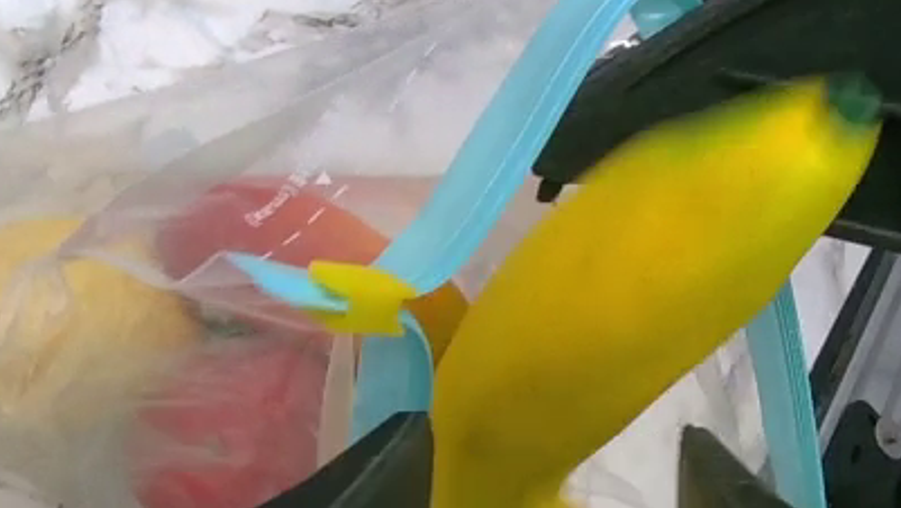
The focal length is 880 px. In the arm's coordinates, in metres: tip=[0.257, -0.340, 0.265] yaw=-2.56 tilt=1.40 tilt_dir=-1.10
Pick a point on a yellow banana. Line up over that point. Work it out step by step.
Yellow banana: pixel (623, 306)
Spot straight below the gripper: (495, 479)
Error right in the picture ≈ 0.003 m
Error up in the picture ≈ 0.019 m
Picture right, in the arm's axes = (cos(yaw), sin(yaw)) = (cos(-2.56), sin(-2.56)) = (-0.836, -0.549)
Picture up, in the arm's axes = (-sin(yaw), cos(yaw)) = (0.549, -0.836)
Move = error right * picture right + error up * picture up = 0.003 * (-0.836, -0.549) + 0.019 * (0.549, -0.836) = (0.008, -0.018) m
New position = tip + move = (0.257, -0.340) + (0.008, -0.018) = (0.265, -0.358) m
Distance to move = sqrt(0.008^2 + (-0.018)^2) = 0.01970 m
Already lined up (within 0.02 m)? 0.01970 < 0.02, so yes
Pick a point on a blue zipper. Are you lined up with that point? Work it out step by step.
Blue zipper: pixel (522, 104)
Spot straight below the gripper: (495, 479)
Error right in the picture ≈ -0.017 m, ignoring height (the point only appears right of the landing spot because of the viewpoint)
Error up in the picture ≈ 0.052 m
Picture right, in the arm's axes = (cos(yaw), sin(yaw)) = (cos(-2.56), sin(-2.56)) = (-0.836, -0.549)
Picture up, in the arm's axes = (-sin(yaw), cos(yaw)) = (0.549, -0.836)
Move = error right * picture right + error up * picture up = -0.017 * (-0.836, -0.549) + 0.052 * (0.549, -0.836) = (0.043, -0.034) m
New position = tip + move = (0.257, -0.340) + (0.043, -0.034) = (0.300, -0.374) m
Distance to move = sqrt(0.043^2 + (-0.034)^2) = 0.055 m
Lined up (within 0.02 m)? 0.055 >= 0.02, so no
